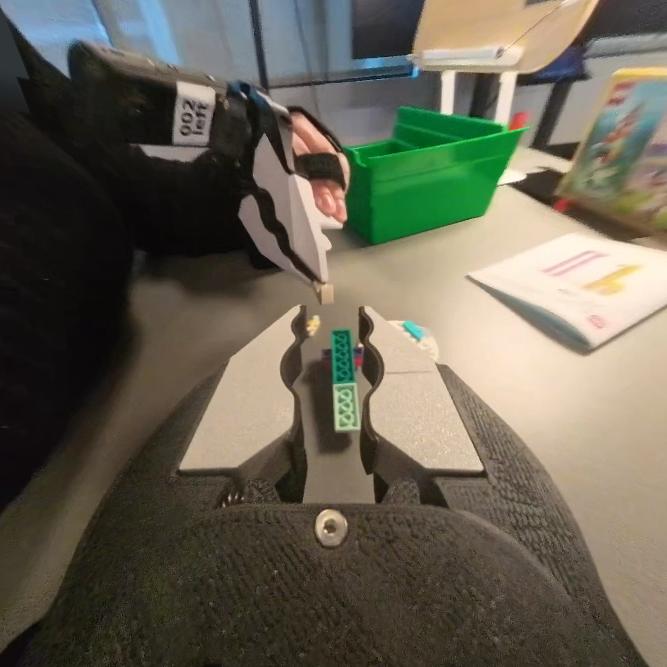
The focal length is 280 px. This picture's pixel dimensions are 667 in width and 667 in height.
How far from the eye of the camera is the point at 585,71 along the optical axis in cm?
117.6

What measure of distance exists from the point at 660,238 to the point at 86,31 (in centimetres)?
332.3

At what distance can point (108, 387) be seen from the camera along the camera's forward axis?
0.225m

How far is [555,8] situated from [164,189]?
490 mm

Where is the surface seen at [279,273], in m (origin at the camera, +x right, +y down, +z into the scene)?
(-0.064, -0.071, 0.331)

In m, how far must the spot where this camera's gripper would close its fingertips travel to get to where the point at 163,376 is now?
0.166

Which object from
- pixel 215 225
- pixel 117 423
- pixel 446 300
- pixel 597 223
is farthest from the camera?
pixel 597 223

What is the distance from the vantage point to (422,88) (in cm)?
238.2

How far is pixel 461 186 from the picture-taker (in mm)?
349

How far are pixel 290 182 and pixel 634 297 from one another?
29.9 centimetres

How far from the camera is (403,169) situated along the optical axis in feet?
0.993

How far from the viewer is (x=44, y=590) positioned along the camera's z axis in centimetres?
13.8

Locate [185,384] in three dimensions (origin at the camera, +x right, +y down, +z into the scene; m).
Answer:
(-0.117, 0.041, 0.222)

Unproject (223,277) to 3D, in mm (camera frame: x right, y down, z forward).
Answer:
(-130, -66, 331)

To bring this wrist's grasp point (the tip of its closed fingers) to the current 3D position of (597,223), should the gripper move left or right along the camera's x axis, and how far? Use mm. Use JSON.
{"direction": "right", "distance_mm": 344}

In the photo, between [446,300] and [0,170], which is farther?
[446,300]

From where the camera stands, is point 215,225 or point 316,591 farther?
point 215,225

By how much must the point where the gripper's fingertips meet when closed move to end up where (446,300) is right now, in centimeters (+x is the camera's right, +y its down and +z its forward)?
(11.1, -1.9, 12.1)

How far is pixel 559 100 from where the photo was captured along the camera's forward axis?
54.30 inches

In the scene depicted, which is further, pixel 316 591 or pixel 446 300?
pixel 446 300

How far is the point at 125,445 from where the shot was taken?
0.189 meters

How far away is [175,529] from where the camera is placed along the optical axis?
0.175ft

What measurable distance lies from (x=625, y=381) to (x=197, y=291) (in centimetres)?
38.5

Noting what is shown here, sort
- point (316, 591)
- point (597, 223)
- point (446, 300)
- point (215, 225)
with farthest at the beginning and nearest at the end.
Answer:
point (597, 223) > point (215, 225) > point (446, 300) > point (316, 591)

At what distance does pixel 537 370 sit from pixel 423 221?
0.773 feet

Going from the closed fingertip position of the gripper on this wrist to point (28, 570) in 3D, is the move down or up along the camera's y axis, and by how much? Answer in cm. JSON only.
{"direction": "down", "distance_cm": 13.5}

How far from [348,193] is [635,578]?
15.51 inches
